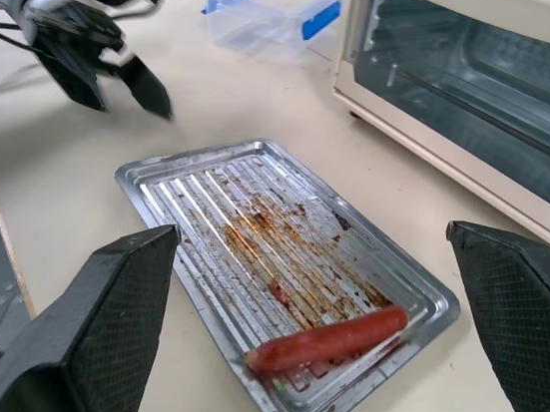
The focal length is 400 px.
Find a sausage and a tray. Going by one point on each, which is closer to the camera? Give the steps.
Sausage: at (345, 338), depth: about 21.1 cm
Tray: at (259, 220), depth: about 31.1 cm
Depths: 21.1 < 31.1
Closer: sausage
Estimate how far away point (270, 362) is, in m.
0.200
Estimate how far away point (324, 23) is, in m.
0.562
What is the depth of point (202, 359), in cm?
22.1
